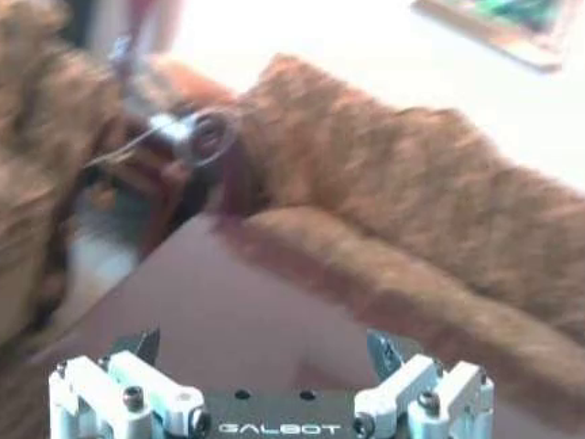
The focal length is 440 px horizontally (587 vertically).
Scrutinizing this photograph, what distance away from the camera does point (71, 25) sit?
2.309m

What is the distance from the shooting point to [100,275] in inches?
70.26

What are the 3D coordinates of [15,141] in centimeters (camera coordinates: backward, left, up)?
(-114.4, 77.7, 16.3)

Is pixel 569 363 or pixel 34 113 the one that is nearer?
pixel 34 113

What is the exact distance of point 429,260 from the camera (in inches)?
89.63

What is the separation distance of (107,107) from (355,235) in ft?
4.065

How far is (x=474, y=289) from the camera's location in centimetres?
229.0

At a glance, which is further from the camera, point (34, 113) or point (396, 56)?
point (396, 56)

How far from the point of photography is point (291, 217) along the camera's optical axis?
1826mm

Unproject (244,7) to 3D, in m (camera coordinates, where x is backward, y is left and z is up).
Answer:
(-2.535, 0.286, 0.939)

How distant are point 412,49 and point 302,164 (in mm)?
835

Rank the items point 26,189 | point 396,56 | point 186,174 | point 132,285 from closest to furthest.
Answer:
point 132,285, point 26,189, point 186,174, point 396,56

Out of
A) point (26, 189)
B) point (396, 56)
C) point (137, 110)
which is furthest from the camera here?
point (396, 56)

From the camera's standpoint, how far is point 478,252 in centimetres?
229.3

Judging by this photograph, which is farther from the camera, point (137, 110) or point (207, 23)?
point (207, 23)

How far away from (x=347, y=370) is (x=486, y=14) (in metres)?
2.123

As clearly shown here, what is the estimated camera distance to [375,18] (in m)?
2.503

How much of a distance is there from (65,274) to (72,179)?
246 mm

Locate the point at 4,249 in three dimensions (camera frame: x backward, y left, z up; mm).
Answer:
(-960, 675, -55)

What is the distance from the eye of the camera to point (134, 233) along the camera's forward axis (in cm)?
221.3

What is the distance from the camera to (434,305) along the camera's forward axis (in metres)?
1.673

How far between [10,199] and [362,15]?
2.048 meters

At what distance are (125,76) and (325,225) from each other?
1.314 meters
